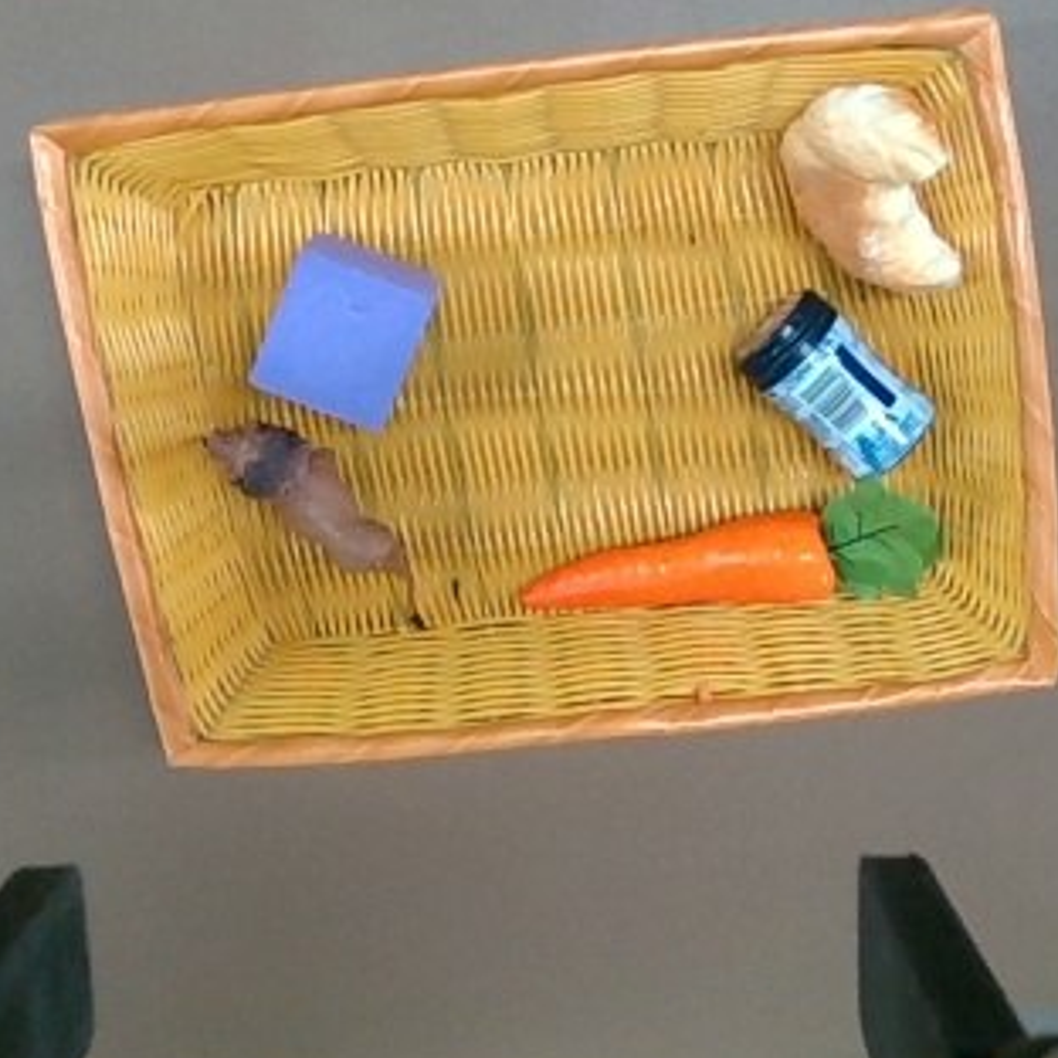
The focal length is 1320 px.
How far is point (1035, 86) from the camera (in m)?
0.577
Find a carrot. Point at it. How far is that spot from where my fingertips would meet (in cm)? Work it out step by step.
Where the fingertips would meet: pixel (477, 880), depth ≈ 16.4 cm
Carrot: pixel (754, 557), depth ≈ 58.1 cm
Ahead = object depth - fingertip depth = 58.1 - 16.4 = 41.7 cm
Right of the fingertips ≈ 9.5 cm
Down from the fingertips ≈ 0.9 cm
Straight-line distance = √(ahead² + right² + down²) = √(41.7² + 9.5² + 0.9²) = 42.8 cm
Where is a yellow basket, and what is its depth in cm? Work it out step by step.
Pixel: (591, 201)
Edge pixels: (98, 458), (1043, 343)
Size in pixels = √((1043 - 98)² + (458 - 343)²) = 952 px
Actual size ≈ 39.1 cm
Depth = focal length × actual size / size in pixels = 1320 × 39.1 / 952 = 54.2 cm
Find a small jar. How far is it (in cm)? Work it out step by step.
Pixel: (808, 361)
Edge pixels: (765, 319), (907, 455)
Size in pixels = √((907 - 765)² + (455 - 319)²) = 197 px
Actual size ≈ 8.3 cm
Depth = focal length × actual size / size in pixels = 1320 × 8.3 / 197 = 55.6 cm
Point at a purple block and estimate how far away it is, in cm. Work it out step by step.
Pixel: (357, 310)
Edge pixels: (315, 408), (375, 257)
Size in pixels = √((375 - 315)² + (408 - 257)²) = 162 px
Actual size ≈ 6.7 cm
Depth = focal length × actual size / size in pixels = 1320 × 6.7 / 162 = 54.6 cm
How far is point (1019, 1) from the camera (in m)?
0.571
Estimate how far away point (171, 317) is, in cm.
58.2
